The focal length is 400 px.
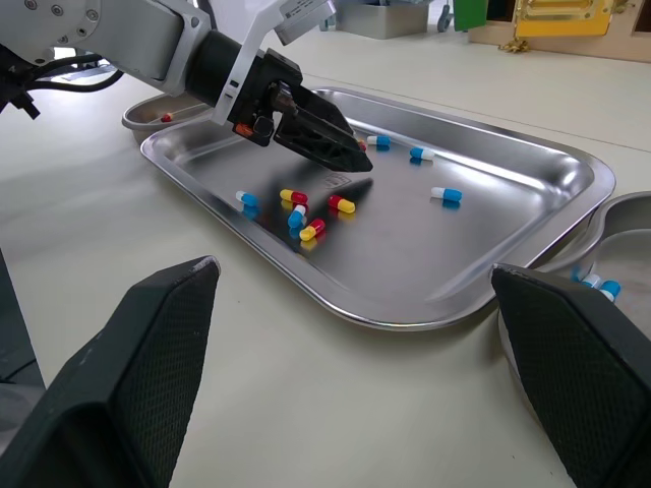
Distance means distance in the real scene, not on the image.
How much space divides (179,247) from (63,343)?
0.079m

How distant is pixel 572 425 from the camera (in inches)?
2.77

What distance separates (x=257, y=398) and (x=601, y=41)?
606 mm

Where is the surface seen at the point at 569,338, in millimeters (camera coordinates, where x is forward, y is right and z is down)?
(71, 44, 16)

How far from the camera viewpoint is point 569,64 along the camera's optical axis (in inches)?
19.51

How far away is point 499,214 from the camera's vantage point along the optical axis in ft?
0.800

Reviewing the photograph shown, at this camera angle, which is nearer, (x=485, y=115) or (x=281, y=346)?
(x=281, y=346)

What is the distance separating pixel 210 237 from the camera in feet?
0.817

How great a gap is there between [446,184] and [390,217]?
57 mm

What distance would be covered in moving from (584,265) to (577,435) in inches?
5.34

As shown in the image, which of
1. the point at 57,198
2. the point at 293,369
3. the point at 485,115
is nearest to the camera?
the point at 293,369

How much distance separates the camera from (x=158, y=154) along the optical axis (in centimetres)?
31.0

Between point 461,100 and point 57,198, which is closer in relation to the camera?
point 57,198

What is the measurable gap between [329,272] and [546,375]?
0.143 meters

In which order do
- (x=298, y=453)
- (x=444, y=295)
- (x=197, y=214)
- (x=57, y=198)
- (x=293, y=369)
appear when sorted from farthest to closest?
(x=57, y=198) > (x=197, y=214) > (x=444, y=295) > (x=293, y=369) > (x=298, y=453)

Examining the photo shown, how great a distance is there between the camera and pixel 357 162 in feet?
0.941

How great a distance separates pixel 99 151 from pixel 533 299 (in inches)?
16.16

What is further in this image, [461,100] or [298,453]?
[461,100]

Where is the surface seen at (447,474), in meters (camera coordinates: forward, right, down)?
(0.126, 0.039, 0.073)

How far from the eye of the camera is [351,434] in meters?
0.140

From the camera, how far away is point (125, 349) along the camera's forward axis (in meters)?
0.062

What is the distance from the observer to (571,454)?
0.233 feet

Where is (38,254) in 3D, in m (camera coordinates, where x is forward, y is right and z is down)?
(0.254, -0.185, 0.005)
